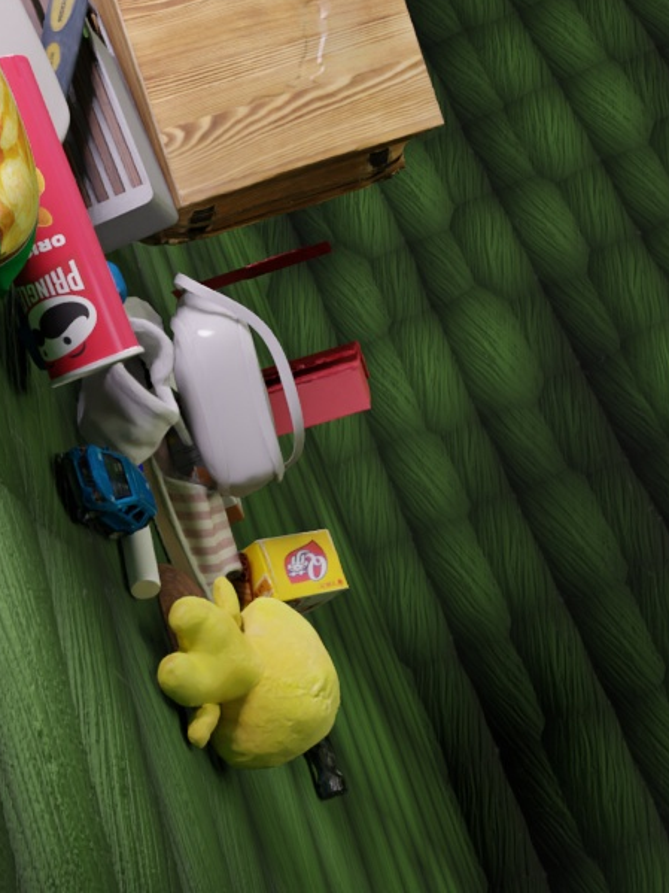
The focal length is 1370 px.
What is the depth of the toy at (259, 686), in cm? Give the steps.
Edges: (225, 577), (227, 765)
True size ≈ 14.4 cm
Apparent size = √((227 − 225)² + (765 − 577)²) = 188 px
Distance = focal length × true size / apparent size = 1370 × 14.4 / 188 = 104.9 cm
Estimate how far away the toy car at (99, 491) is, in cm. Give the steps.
Edges: (57, 491), (152, 491)
True size ≈ 6.9 cm
Apparent size = 152 − 57 = 95 px
Distance = focal length × true size / apparent size = 1370 × 6.9 / 95 = 99.5 cm
